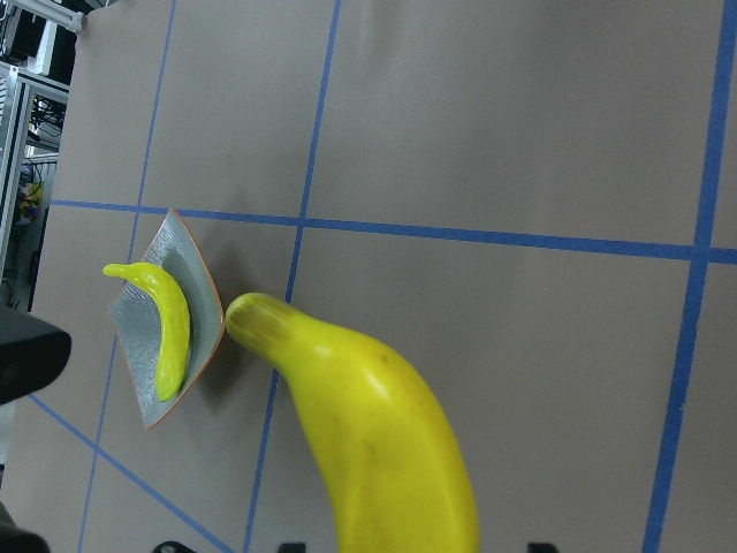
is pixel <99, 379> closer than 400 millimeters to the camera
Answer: No
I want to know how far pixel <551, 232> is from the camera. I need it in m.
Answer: 0.422 meters
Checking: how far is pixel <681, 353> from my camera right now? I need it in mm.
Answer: 354 millimeters
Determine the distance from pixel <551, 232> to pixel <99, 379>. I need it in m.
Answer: 0.792 meters
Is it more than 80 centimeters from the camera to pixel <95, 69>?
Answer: Yes
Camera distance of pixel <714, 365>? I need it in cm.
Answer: 34.1 centimeters
